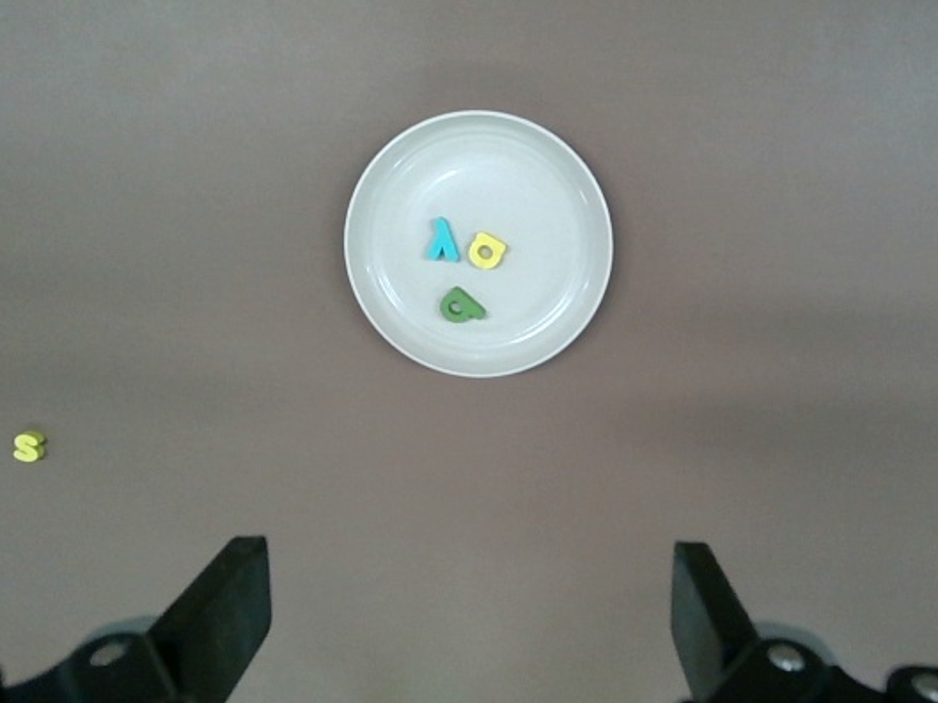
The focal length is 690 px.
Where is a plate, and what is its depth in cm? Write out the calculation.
Pixel: (488, 171)
Endpoints: (344, 244), (612, 244)
Size in the image = 612 - 344 = 268 px
Physical size ≈ 19.9 cm
Depth = focal length × physical size / size in the image = 690 × 19.9 / 268 = 51.2 cm
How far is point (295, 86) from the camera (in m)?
0.508
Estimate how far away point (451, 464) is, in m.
0.573
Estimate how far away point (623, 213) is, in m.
0.524
